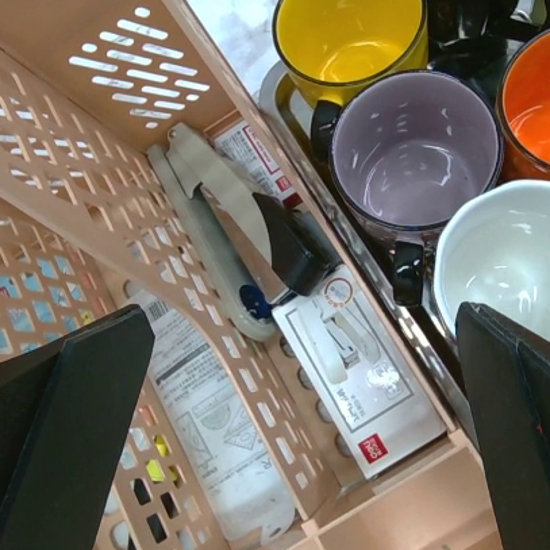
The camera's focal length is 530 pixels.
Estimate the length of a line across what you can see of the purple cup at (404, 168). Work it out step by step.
True size ≈ 9.2 cm
Opposite edges: (366, 230), (460, 82)
Size in the image = √((460 - 366)² + (230 - 82)²) = 175 px
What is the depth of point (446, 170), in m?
0.345
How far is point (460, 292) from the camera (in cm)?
25.5
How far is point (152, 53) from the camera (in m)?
0.289
